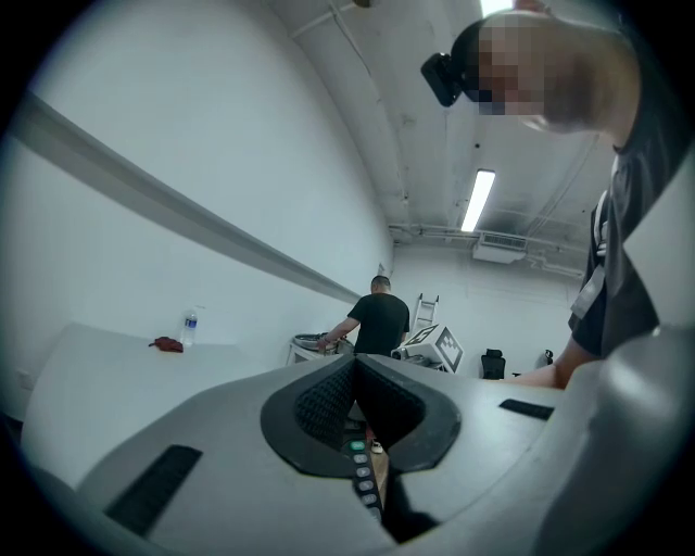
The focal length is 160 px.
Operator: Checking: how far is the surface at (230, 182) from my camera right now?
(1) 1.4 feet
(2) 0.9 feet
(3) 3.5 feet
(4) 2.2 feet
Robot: 4
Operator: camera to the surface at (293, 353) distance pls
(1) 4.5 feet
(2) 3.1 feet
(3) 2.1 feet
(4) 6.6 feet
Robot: 1
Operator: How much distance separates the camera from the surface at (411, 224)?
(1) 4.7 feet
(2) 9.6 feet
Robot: 2
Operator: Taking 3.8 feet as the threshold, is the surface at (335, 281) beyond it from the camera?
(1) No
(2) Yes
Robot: 2
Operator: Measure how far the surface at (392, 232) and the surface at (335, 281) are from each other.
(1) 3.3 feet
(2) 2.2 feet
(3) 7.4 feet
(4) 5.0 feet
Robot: 3
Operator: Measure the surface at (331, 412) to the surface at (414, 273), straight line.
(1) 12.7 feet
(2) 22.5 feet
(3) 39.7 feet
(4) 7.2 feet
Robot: 1
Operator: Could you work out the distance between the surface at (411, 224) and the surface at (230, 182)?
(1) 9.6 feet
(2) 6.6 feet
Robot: 1
